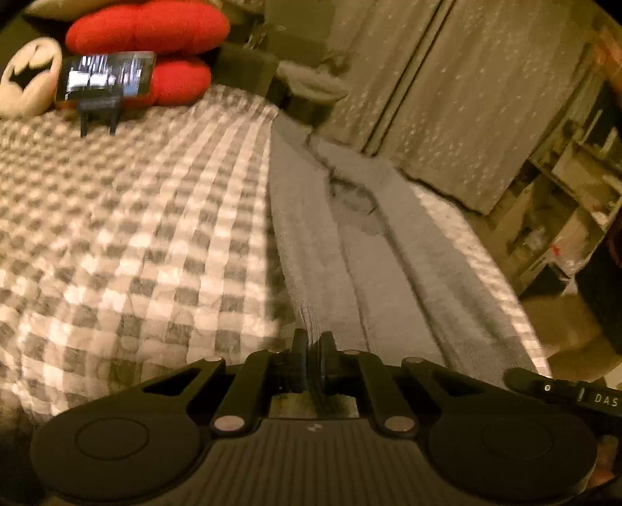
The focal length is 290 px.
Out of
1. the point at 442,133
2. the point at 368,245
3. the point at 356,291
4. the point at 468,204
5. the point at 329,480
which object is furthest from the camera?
the point at 468,204

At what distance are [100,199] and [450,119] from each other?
84.83 inches

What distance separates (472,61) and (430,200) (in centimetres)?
178.5

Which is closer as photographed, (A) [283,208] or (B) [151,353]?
(B) [151,353]

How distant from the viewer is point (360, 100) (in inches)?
68.56

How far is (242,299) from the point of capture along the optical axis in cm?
21.5

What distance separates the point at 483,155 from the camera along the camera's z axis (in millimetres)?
1837

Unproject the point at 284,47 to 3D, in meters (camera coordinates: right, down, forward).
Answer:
(-0.168, -1.280, 1.307)

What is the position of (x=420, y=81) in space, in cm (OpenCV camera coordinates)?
(72.0, -127.1, 155.6)

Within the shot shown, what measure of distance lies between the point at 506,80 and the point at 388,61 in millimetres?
921

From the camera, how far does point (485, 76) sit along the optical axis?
144.4 centimetres

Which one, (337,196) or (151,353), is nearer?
(151,353)

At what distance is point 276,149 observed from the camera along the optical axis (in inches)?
16.53

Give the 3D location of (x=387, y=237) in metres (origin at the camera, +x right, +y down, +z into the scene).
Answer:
(0.093, -0.041, 0.356)

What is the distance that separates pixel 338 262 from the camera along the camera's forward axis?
262 mm

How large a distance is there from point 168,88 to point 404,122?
1769 millimetres

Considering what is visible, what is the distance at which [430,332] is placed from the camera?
24.0 centimetres

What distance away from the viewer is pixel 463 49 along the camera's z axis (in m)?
1.36

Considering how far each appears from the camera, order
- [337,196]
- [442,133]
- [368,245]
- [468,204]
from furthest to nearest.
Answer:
[468,204], [442,133], [337,196], [368,245]

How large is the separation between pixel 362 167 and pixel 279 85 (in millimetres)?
1300

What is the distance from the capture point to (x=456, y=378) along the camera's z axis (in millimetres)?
77

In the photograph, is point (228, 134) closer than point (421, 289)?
No

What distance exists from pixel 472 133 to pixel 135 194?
2.24 m
